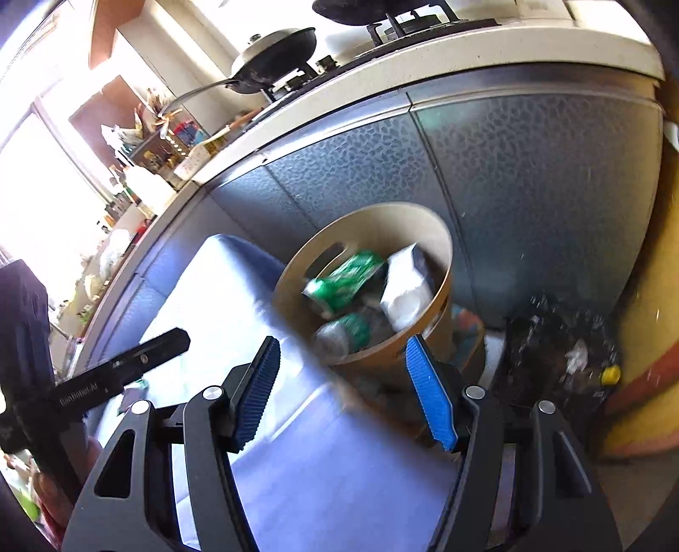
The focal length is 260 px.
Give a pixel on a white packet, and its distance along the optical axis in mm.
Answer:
(407, 289), 233 mm

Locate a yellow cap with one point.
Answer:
(611, 374)

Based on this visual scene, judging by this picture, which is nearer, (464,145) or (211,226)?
(464,145)

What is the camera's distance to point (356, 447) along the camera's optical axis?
0.418 ft

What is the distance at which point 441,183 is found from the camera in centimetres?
37.4

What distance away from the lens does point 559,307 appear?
16.08 inches

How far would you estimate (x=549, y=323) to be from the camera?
42.6 centimetres

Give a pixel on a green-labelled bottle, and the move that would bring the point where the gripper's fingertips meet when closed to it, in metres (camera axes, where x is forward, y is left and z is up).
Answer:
[343,335], offset (0.119, -0.001, -0.019)

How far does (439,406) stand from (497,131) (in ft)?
1.08

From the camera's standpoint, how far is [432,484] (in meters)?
0.10

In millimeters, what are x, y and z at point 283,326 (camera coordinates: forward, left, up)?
(223, 52, -43)

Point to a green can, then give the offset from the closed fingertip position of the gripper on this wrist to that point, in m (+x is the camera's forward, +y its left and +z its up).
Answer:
(343, 280), offset (0.175, -0.001, 0.034)

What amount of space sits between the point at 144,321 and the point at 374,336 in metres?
0.79

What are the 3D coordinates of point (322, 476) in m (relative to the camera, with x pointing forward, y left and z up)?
(0.126, 0.012, -0.122)

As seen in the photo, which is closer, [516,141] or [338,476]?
[338,476]

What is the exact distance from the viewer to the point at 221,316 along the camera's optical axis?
290 millimetres

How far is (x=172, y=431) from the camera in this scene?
0.06 m

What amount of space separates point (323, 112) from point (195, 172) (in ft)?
2.22

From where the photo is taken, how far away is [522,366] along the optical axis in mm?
448

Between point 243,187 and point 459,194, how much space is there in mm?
571

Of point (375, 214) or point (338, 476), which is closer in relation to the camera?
point (338, 476)
